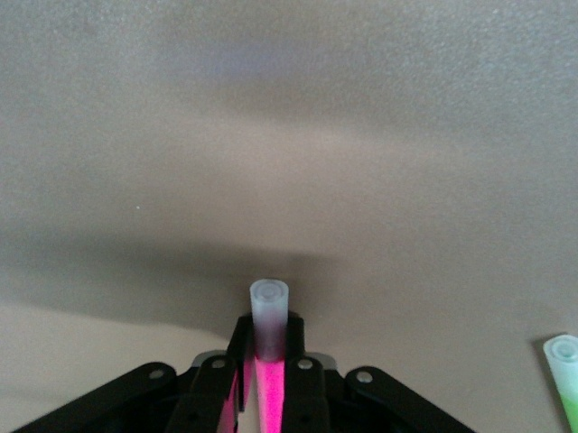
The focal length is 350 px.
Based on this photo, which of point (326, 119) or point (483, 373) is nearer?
point (326, 119)

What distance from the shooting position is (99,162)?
0.388ft

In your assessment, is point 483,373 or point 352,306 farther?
point 483,373

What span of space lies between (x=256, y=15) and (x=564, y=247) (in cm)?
13.6

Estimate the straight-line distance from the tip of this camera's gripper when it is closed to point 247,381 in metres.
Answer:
0.025

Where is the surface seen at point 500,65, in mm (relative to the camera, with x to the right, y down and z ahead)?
(60, -45, 100)

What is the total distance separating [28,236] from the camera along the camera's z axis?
0.441 ft

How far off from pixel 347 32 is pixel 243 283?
9.9 centimetres

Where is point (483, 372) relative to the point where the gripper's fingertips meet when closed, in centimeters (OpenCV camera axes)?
(10.4, 1.2, 0.6)

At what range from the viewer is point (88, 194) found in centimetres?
12.5

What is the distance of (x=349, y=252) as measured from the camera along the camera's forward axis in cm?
13.5

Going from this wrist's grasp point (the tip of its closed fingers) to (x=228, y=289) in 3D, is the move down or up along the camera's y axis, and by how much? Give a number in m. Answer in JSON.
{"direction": "up", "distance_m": 0.034}

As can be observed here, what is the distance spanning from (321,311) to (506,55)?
0.112 metres

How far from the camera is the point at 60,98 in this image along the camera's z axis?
107 mm

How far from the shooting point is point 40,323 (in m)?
0.159

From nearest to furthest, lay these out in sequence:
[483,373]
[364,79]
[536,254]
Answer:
[364,79] → [536,254] → [483,373]

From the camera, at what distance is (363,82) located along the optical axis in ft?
0.339

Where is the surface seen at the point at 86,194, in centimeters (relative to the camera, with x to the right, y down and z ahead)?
(-7.4, -0.9, 12.5)

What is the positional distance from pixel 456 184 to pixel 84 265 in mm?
146

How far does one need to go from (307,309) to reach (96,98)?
4.36 inches

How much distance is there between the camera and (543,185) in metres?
0.119

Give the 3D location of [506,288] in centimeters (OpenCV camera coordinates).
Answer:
(8.8, 2.8, 14.3)

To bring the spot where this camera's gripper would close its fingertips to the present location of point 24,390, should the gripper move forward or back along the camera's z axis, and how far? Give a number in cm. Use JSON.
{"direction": "forward", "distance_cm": 2.2}

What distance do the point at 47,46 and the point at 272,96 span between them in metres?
0.066

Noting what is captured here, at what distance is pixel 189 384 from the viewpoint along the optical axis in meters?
0.114

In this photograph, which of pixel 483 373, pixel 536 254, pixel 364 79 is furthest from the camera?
pixel 483 373

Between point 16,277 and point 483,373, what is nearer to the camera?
point 16,277
